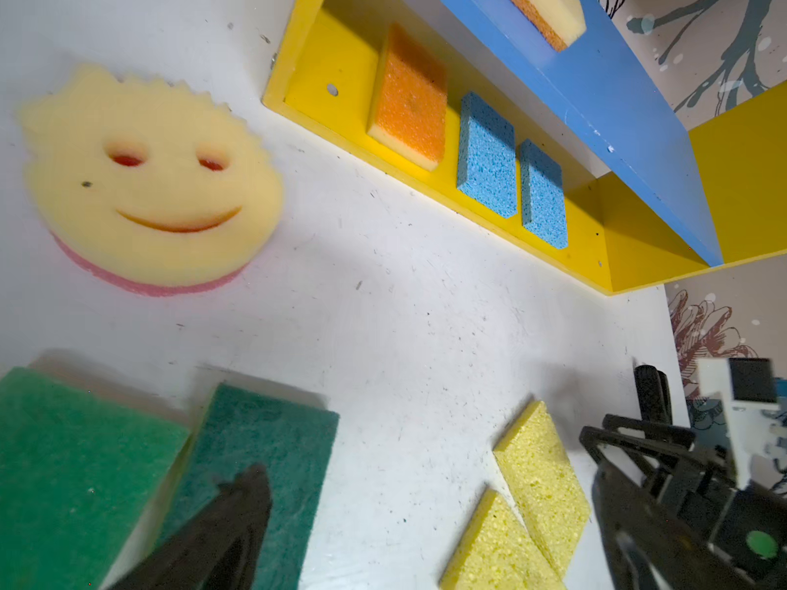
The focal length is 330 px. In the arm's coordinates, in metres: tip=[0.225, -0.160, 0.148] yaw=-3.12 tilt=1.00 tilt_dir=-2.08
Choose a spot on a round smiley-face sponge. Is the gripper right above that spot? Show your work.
Round smiley-face sponge: at (154, 181)
Spot straight below the gripper: (290, 450)
Error right in the image: about -0.084 m
Error up in the image: about 0.116 m
Image right, in the arm's axes = (cos(yaw), sin(yaw)) = (cos(-3.12), sin(-3.12)) = (-1.000, -0.022)
Image up, in the arm's axes = (-sin(yaw), cos(yaw)) = (0.022, -1.000)
Move = error right * image right + error up * image up = -0.084 * (-1.000, -0.022) + 0.116 * (0.022, -1.000) = (0.087, -0.114) m
Goal = tip + move = (0.225, -0.160) + (0.087, -0.114) = (0.312, -0.274) m
Length of the move = sqrt(0.087^2 + (-0.114)^2) = 0.143 m
Lined up (within 0.02 m)? 0.143 >= 0.02, so no
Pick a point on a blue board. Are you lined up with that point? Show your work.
Blue board: at (593, 84)
Spot straight below the gripper: (290, 450)
Error right in the image: about 0.164 m
Error up in the image: about 0.248 m
Image right, in the arm's axes = (cos(yaw), sin(yaw)) = (cos(-3.12), sin(-3.12)) = (-1.000, -0.022)
Image up, in the arm's axes = (-sin(yaw), cos(yaw)) = (0.022, -1.000)
Move = error right * image right + error up * image up = 0.164 * (-1.000, -0.022) + 0.248 * (0.022, -1.000) = (-0.159, -0.252) m
Goal = tip + move = (0.225, -0.160) + (-0.159, -0.252) = (0.066, -0.412) m
Length of the move = sqrt((-0.159)^2 + (-0.252)^2) = 0.298 m
Lined up (within 0.02 m)? 0.298 >= 0.02, so no
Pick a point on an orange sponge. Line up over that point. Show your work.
Orange sponge: at (409, 97)
Spot straight below the gripper: (290, 450)
Error right in the image: about 0.064 m
Error up in the image: about 0.266 m
Image right, in the arm's axes = (cos(yaw), sin(yaw)) = (cos(-3.12), sin(-3.12)) = (-1.000, -0.022)
Image up, in the arm's axes = (-sin(yaw), cos(yaw)) = (0.022, -1.000)
Move = error right * image right + error up * image up = 0.064 * (-1.000, -0.022) + 0.266 * (0.022, -1.000) = (-0.058, -0.267) m
Goal = tip + move = (0.225, -0.160) + (-0.058, -0.267) = (0.167, -0.427) m
Length of the move = sqrt((-0.058)^2 + (-0.267)^2) = 0.273 m
Already lined up (within 0.02 m)? 0.273 >= 0.02, so no
